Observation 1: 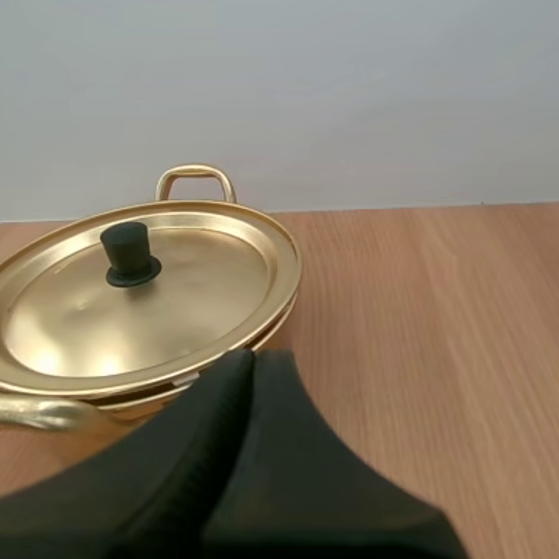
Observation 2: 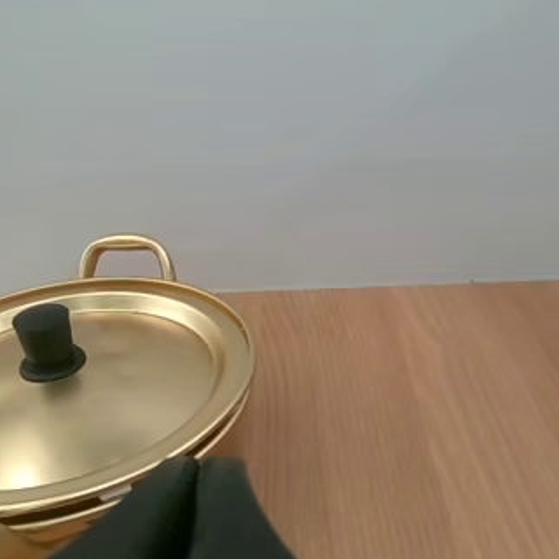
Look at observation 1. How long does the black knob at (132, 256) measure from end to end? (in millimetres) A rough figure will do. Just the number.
30
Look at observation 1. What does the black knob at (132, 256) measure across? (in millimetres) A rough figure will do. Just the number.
20
